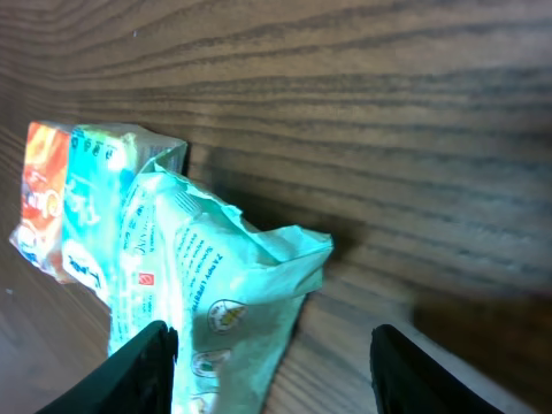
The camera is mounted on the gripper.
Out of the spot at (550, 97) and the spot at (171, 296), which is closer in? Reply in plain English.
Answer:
Looking at the spot at (550, 97) and the spot at (171, 296), the camera sits closer to the spot at (550, 97).
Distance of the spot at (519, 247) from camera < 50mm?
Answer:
no
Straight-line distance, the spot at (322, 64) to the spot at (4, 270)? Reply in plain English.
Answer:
The distance from the spot at (322, 64) to the spot at (4, 270) is 335mm.
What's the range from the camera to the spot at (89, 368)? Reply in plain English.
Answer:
From the lens, the spot at (89, 368) is about 231mm away.
